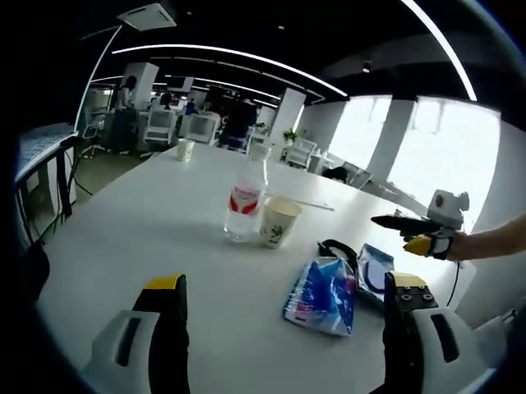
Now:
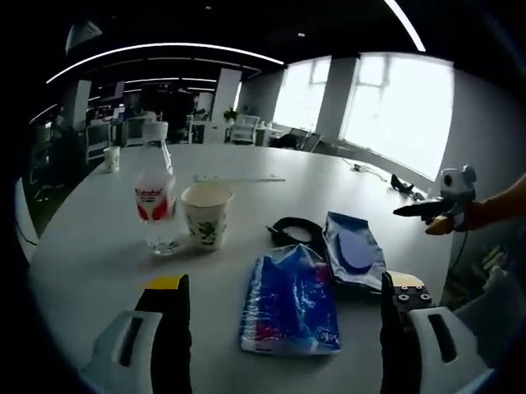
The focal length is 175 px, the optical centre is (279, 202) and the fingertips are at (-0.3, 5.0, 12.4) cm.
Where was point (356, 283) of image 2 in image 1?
[373, 295]
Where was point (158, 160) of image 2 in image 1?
[258, 172]
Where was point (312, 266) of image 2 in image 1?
[345, 277]
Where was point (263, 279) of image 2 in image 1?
[309, 276]
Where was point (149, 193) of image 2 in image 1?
[246, 193]
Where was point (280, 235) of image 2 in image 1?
[326, 251]
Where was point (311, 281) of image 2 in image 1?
[342, 287]
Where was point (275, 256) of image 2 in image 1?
[321, 262]
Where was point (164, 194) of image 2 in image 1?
[257, 198]
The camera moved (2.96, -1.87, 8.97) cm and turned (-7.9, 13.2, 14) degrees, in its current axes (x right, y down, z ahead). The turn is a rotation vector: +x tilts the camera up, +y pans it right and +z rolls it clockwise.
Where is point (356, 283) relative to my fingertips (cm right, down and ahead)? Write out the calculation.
Same point in image 1: (373, 295)
Lens distortion: too large to triangulate
Depth ≈ 19.1 cm
Right of the camera ≈ 10.0 cm
Down from the camera ≈ 10.4 cm
Offset = (right, down, depth) − fingertips = (10.0, 10.4, 19.1) − (-0.3, 5.0, 12.4) = (10.3, 5.4, 6.7) cm
Would closing now pinch that exact spot? no
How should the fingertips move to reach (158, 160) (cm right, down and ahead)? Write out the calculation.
Same point in image 1: (258, 172)
Lens distortion: too large to triangulate
Depth ≈ 15.4 cm
Right of the camera ≈ -13.3 cm
Down from the camera ≈ -4.6 cm
Offset = (right, down, depth) − fingertips = (-13.3, -4.6, 15.4) − (-0.3, 5.0, 12.4) = (-13.0, -9.6, 3.0) cm
Would closing now pinch that exact spot? no
